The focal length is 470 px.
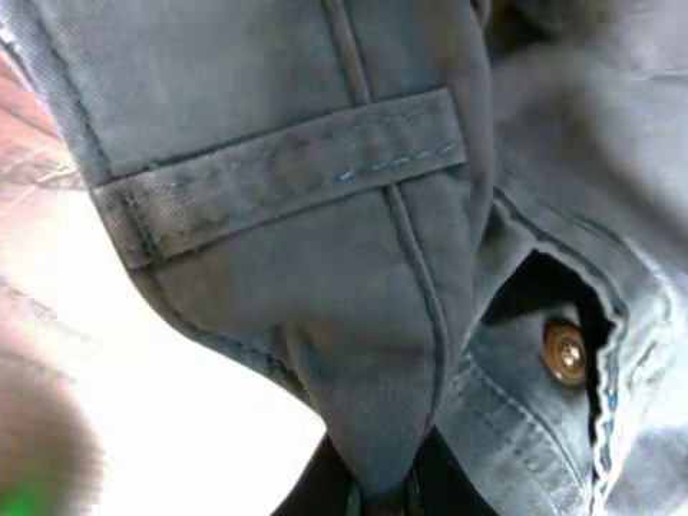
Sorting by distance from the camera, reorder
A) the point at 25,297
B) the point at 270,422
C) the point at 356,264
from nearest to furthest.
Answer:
the point at 356,264
the point at 25,297
the point at 270,422

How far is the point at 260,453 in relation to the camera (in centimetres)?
21.2

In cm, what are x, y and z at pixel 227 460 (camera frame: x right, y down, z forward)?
(-5.1, 9.0, 21.1)

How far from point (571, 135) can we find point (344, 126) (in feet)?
0.452

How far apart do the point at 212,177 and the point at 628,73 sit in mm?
178

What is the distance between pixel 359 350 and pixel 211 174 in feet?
0.143

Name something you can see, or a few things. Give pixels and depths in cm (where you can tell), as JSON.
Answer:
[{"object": "waistband", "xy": [349, 287], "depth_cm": 9.0}, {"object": "brass button", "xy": [566, 349]}]

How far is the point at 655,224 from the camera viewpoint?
0.677ft

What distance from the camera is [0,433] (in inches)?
7.44

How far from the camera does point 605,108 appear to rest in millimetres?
185

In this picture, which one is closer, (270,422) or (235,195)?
(235,195)

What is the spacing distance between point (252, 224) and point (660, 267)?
0.203m

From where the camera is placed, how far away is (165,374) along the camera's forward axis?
19.2 centimetres

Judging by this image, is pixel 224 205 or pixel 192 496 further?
pixel 192 496

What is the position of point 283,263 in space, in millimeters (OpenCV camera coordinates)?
(-12, 1, 92)

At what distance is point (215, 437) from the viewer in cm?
20.6

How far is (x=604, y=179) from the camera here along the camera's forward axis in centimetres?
19.6

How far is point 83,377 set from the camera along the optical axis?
18.7cm
